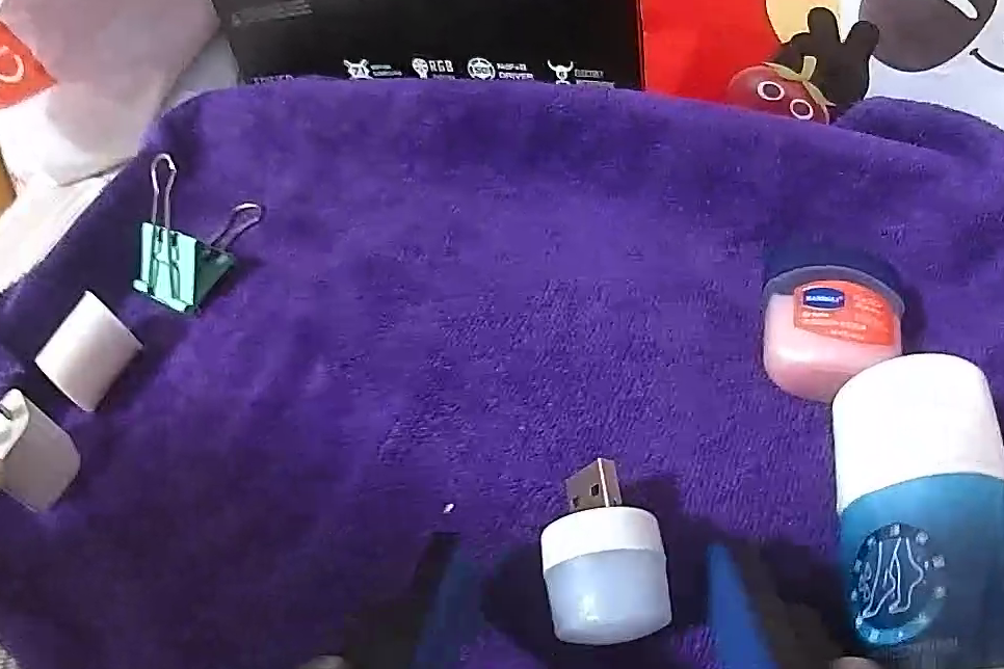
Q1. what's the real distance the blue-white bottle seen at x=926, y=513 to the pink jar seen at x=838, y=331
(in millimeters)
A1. approx. 53 millimeters

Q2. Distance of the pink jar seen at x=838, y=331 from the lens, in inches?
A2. approx. 5.3 inches

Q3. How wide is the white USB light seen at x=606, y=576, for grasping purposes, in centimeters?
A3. approx. 2.3 centimeters

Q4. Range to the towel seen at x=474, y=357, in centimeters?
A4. approx. 16.6 centimeters

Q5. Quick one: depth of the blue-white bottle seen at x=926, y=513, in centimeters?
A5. approx. 9.5 centimeters

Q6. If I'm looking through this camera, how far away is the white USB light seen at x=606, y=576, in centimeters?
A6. approx. 11.0 centimeters

